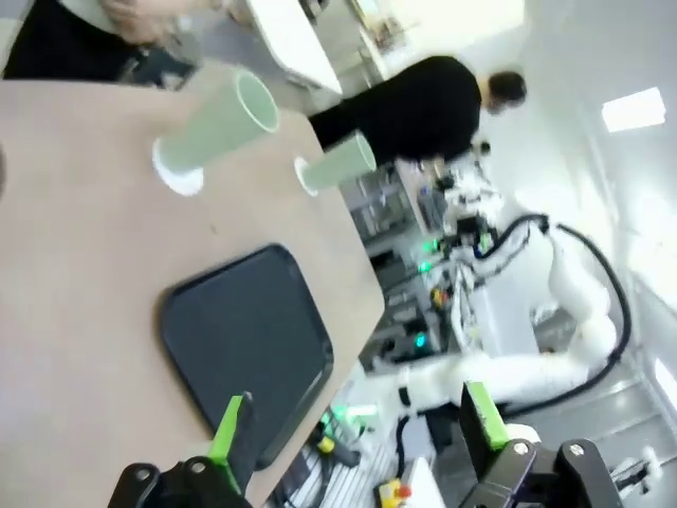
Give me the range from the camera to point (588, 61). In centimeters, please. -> 250.1 cm
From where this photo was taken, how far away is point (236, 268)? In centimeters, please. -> 56.9 cm
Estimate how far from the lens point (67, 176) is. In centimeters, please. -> 34.5 cm
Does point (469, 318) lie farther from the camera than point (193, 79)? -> Yes
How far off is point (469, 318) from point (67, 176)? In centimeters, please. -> 251.4 cm
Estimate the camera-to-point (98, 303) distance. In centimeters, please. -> 34.5 cm
